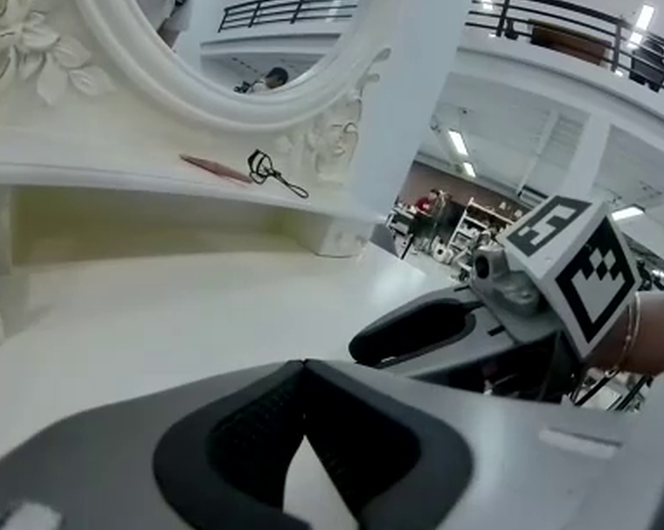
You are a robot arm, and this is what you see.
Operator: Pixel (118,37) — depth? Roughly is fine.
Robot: 0.14 m
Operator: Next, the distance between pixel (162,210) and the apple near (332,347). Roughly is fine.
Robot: no apple in view
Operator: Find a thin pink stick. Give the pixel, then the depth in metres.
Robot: (214,165), 0.25 m
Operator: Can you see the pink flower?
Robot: no
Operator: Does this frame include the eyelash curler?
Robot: yes
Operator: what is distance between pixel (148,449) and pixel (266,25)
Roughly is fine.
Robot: 5.73 m
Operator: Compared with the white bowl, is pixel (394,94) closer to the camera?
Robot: white bowl not visible
